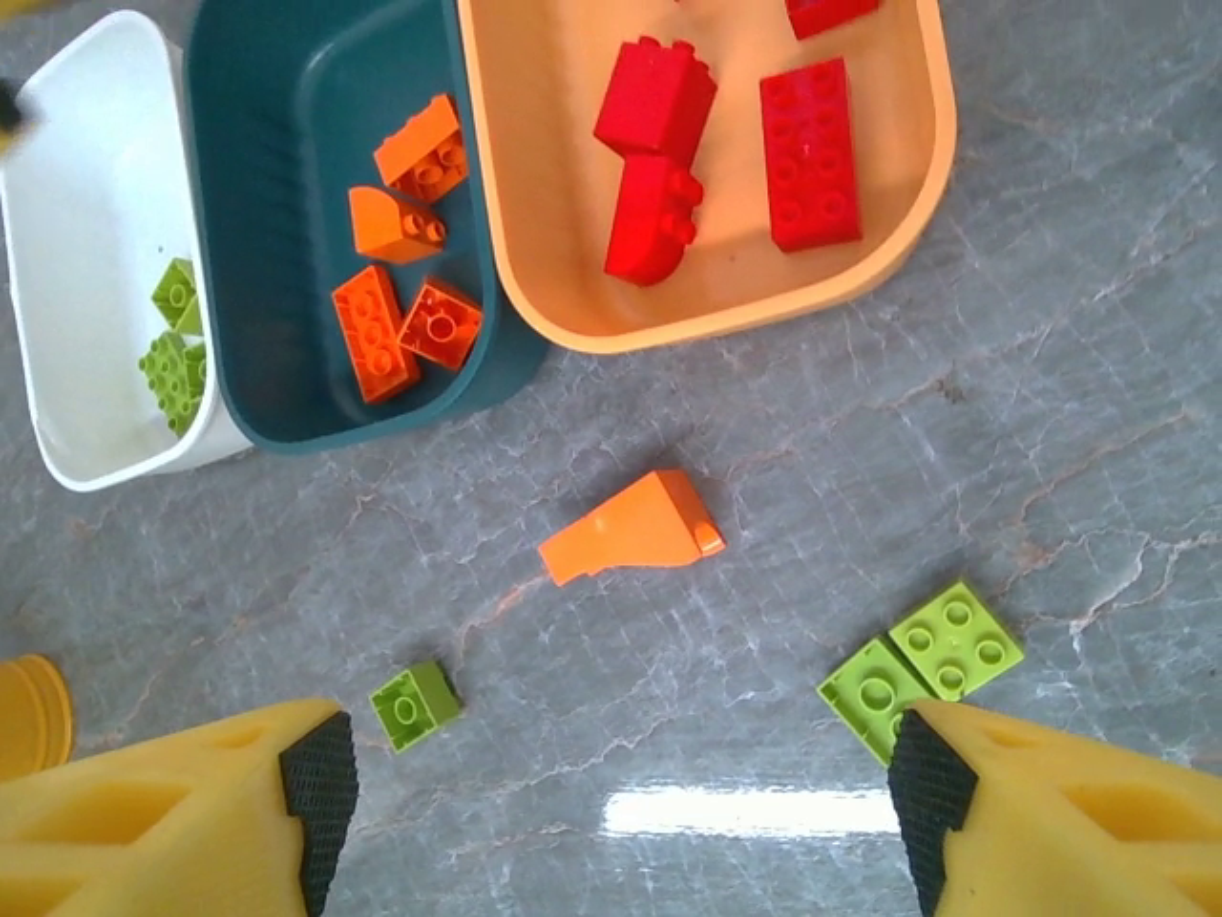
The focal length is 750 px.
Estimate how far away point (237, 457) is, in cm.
44.7
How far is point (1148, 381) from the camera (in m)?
0.248
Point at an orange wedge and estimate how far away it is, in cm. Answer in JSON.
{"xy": [631, 530], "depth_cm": 29.8}
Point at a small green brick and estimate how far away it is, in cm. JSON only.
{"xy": [417, 705], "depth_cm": 36.1}
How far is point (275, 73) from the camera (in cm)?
40.0
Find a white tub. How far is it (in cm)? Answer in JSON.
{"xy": [86, 232], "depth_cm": 46.9}
